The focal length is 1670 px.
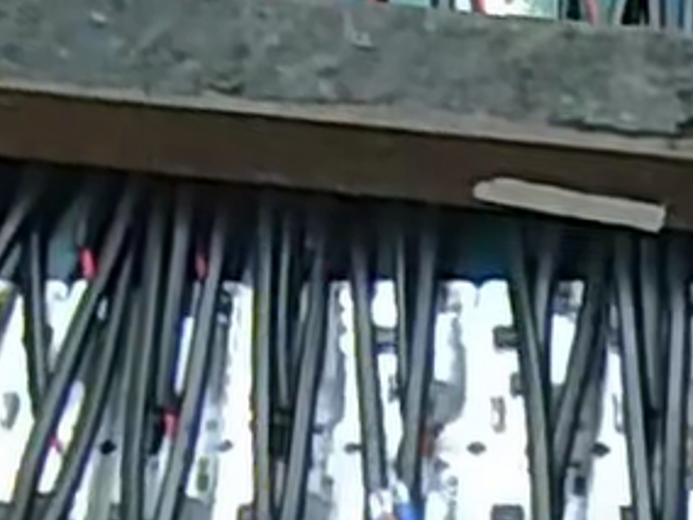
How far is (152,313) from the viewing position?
11.27 inches

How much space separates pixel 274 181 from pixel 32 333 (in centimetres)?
4.9

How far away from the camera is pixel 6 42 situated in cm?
30.2

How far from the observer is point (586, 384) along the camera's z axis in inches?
10.59

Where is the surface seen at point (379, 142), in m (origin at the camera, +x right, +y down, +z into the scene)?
(0.006, -0.020, 0.285)

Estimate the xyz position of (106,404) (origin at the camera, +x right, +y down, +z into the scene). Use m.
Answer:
(-0.039, 0.023, 0.275)

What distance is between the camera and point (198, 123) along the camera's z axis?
29.2cm

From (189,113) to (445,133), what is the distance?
0.045 m

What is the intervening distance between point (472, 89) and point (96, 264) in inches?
2.84

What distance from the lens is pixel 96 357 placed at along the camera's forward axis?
281 millimetres

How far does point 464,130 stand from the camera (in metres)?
0.281

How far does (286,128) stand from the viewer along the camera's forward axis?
28.8 centimetres

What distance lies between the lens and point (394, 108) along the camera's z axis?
28.3 centimetres

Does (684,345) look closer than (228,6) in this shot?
Yes

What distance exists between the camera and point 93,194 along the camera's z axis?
0.305m

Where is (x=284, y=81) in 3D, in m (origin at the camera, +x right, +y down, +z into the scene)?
(-0.011, -0.031, 0.289)

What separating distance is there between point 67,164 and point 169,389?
0.055 m

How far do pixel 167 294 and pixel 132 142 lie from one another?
0.095ft

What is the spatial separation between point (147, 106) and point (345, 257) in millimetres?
43
